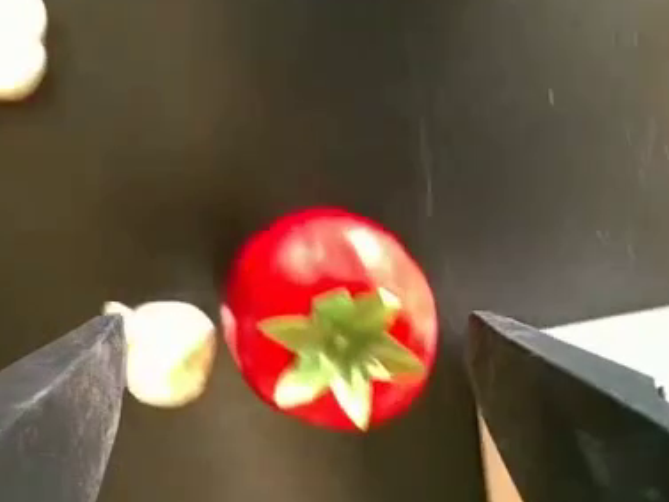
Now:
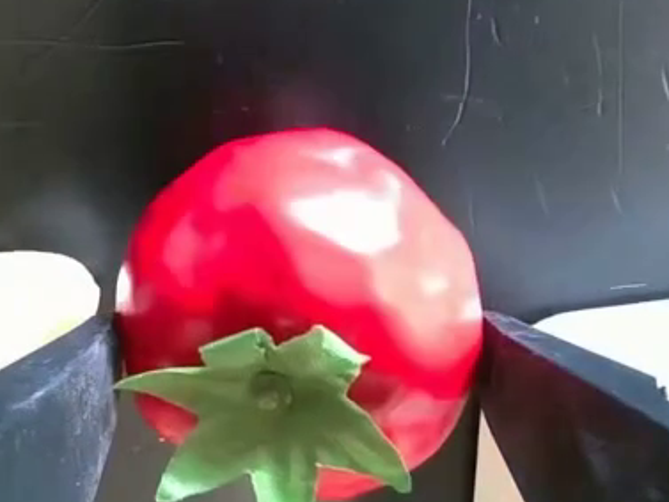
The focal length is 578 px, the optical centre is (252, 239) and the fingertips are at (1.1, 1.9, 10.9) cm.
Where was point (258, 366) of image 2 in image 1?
[334, 321]
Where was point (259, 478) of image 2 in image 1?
[335, 386]
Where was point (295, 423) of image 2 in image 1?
[348, 357]
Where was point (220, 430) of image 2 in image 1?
[310, 360]
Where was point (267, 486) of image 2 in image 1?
[340, 390]
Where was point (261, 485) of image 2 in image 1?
[337, 390]
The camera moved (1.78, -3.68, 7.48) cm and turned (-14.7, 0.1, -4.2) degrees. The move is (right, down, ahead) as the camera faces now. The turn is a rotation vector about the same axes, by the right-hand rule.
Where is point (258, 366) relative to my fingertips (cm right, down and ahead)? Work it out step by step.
In image 1: (334, 321)
Lens distortion: small
Corrected for the turn = (334, 321) rotated by (14.7, -0.1, 4.2) degrees = (332, 178)
Shift in y = 178 - 366 = -188 px
Pixels from centre = 178 - 239 = -61 px
Depth = (focal length × move down - pixels from centre × move ahead) / shift = (578 × (-3.68) - (-61) × 7.48) / (-188) = (-2127.04 - (-456.28)) / (-188) = -1670.76 / (-188) = 8.9 cm
Right of the camera = (x - centre x) × depth / focal length = (258 - 252) × 8.9 / 578 = 0.1 cm
Down from the camera = (y - centre y) × depth / focal length = (366 - 239) × 8.9 / 578 = 2.0 cm
Offset = (right, down, depth) - fingertips = (0.1, 2.0, 8.9) - (1.1, 1.9, 10.9) = (-1.0, 0.1, -2.0) cm
Between the fingers? yes
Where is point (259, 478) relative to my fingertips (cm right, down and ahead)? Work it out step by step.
In image 1: (335, 386)
Lens distortion: small
Corrected for the turn = (335, 386) rotated by (14.7, -0.1, 4.2) degrees = (326, 240)
Shift in y = 240 - 478 = -238 px
Pixels from centre = 240 - 239 = 1 px
Depth = (focal length × move down - pixels from centre × move ahead) / shift = (578 × (-3.68) - 1 × 7.48) / (-238) = (-2127.04 - 7.48) / (-238) = -2134.52 / (-238) = 9.0 cm
Right of the camera = (x - centre x) × depth / focal length = (259 - 252) × 9.0 / 578 = 0.1 cm
Down from the camera = (y - centre y) × depth / focal length = (478 - 239) × 9.0 / 578 = 3.7 cm
Offset = (right, down, depth) - fingertips = (0.1, 3.7, 9.0) - (1.1, 1.9, 10.9) = (-1.0, 1.8, -1.9) cm
Between the fingers? maybe
